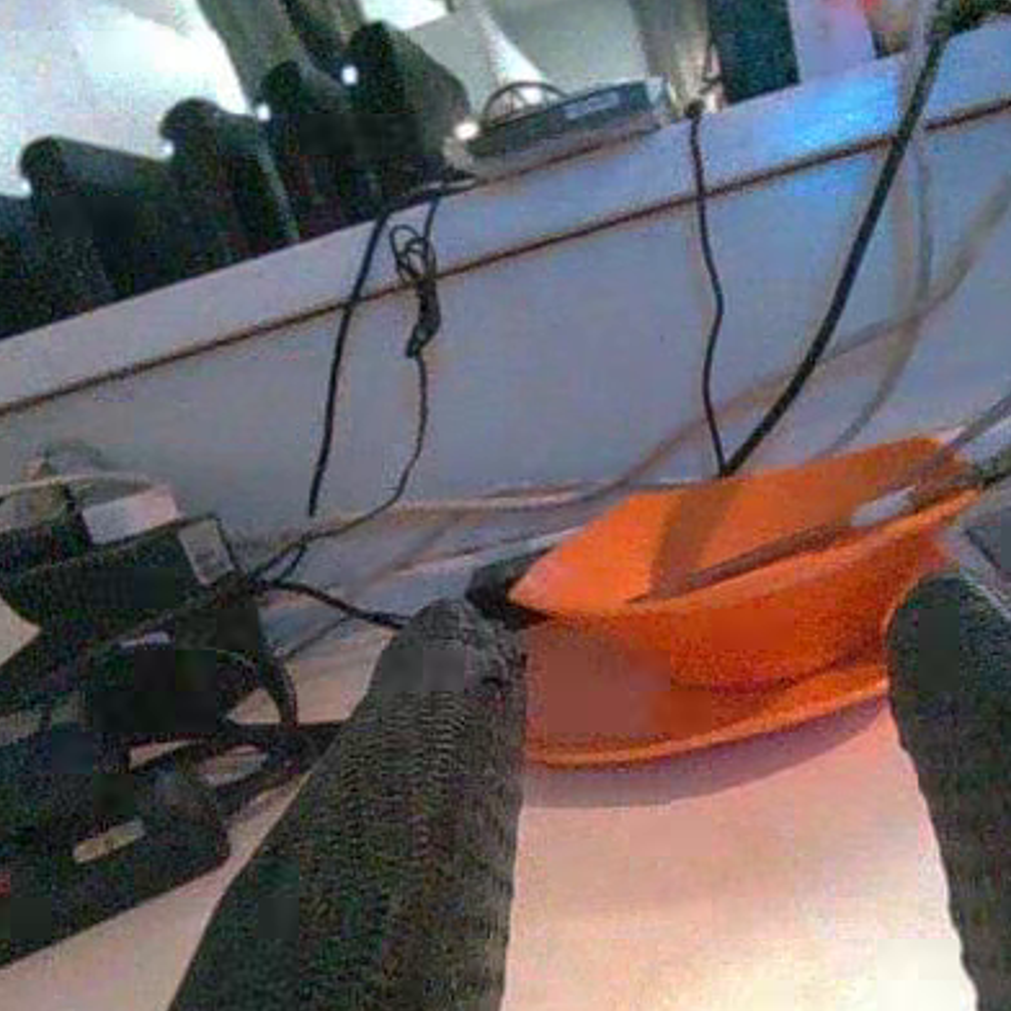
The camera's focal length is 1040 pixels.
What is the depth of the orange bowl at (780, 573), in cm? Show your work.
Real size ~ 13.3 cm
Endpoints: (562, 619), (935, 541)
Size in pixels = sqrt((935 - 562)**2 + (619 - 541)**2) = 381 px
Depth = focal length * real size / size in pixels = 1040 * 13.3 / 381 = 36.3 cm
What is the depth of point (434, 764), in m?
0.074
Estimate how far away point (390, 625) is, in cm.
59.1
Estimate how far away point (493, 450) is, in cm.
59.9
